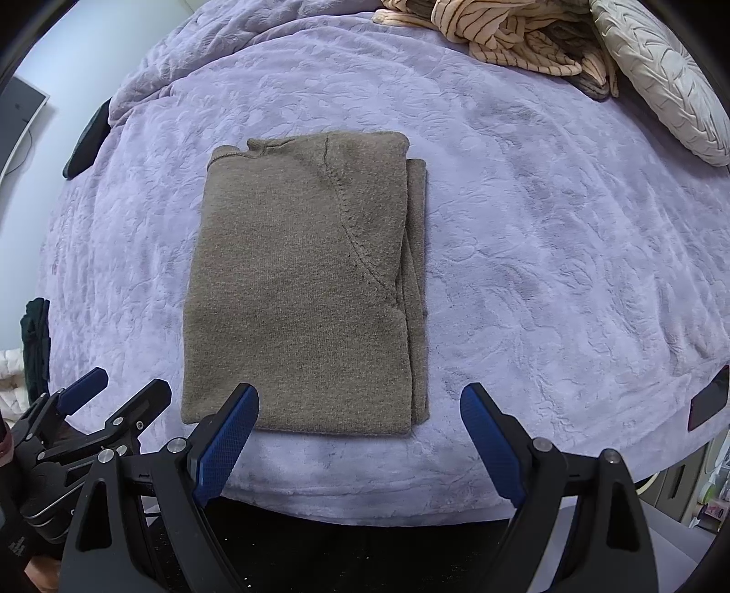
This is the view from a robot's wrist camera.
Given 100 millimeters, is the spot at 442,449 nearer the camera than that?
No
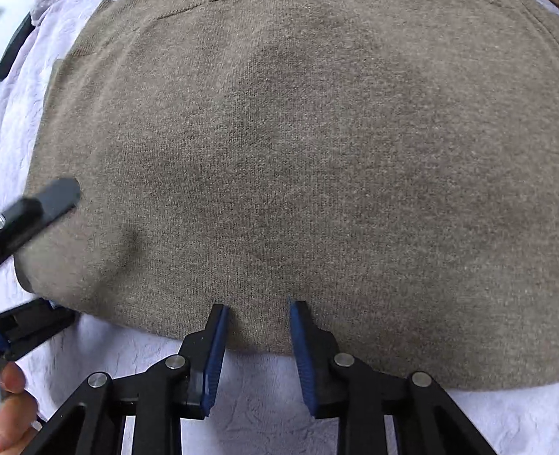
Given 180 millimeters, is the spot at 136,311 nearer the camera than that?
Yes
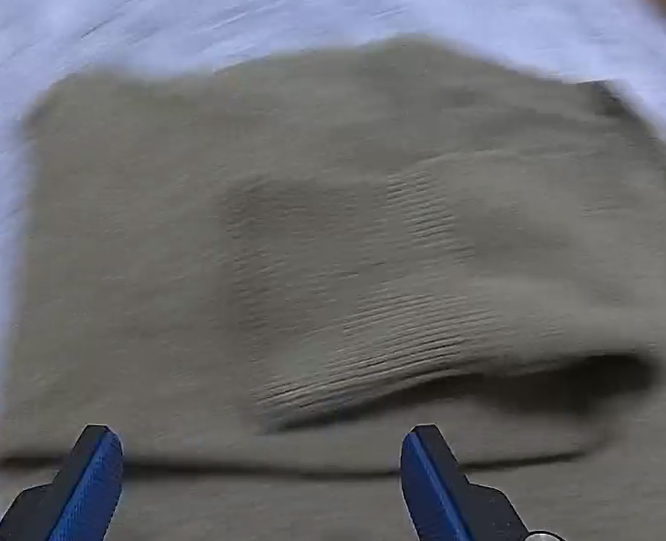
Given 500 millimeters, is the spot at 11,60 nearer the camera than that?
Yes
